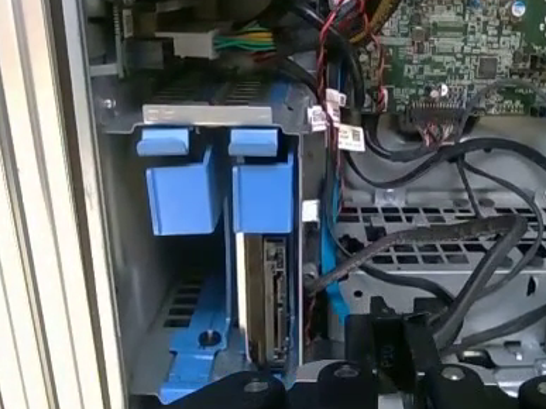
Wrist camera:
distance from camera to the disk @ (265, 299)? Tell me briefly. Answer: It's about 22.4 cm away.
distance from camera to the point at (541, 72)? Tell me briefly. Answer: It's about 30.9 cm away.
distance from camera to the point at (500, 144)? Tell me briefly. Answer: It's about 33.0 cm away.
